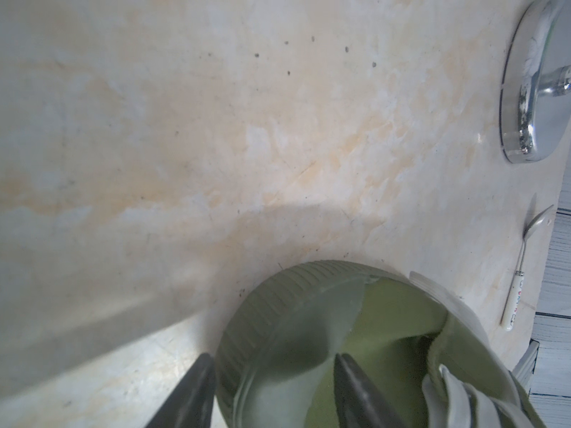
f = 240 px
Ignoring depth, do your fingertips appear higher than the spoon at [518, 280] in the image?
no
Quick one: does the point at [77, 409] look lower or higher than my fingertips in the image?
lower
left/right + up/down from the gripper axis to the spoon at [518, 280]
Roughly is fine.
right by 37 cm and down by 14 cm
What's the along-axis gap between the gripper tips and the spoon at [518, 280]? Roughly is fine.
22 cm
